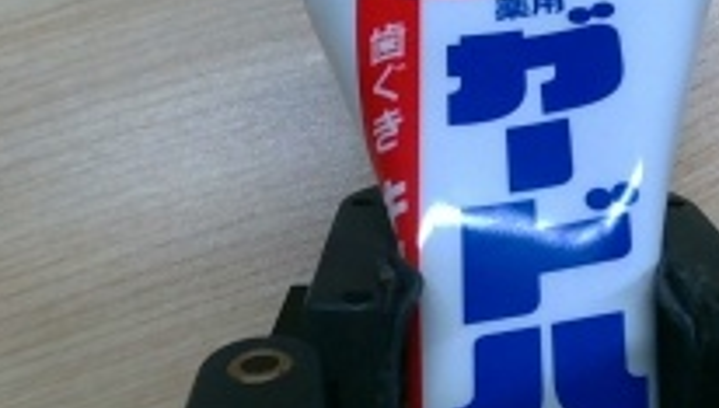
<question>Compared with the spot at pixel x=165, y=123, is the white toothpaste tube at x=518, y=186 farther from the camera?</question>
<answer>no</answer>
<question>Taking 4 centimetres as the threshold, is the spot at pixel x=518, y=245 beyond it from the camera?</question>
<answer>yes</answer>
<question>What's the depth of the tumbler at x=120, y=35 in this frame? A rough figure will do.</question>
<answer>This photo doesn't show any tumbler.</answer>
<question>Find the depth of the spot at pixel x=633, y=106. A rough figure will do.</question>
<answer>The distance between the lens and the spot at pixel x=633, y=106 is 8 centimetres.</answer>
